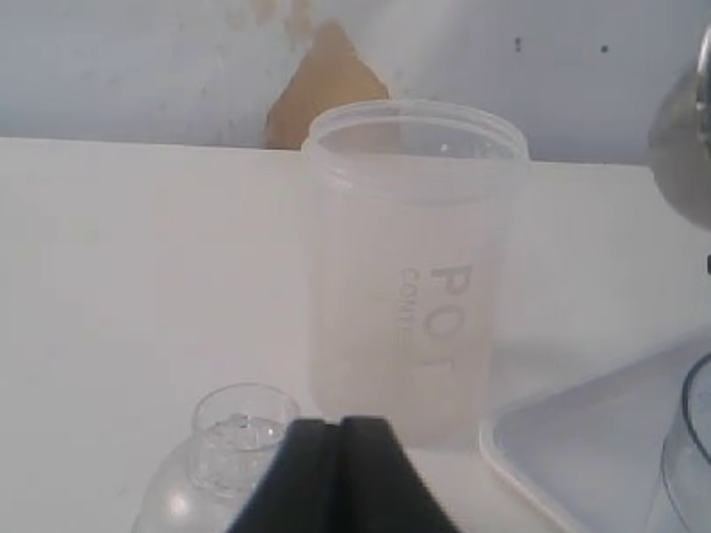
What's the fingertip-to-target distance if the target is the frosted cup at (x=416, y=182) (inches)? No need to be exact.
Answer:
9
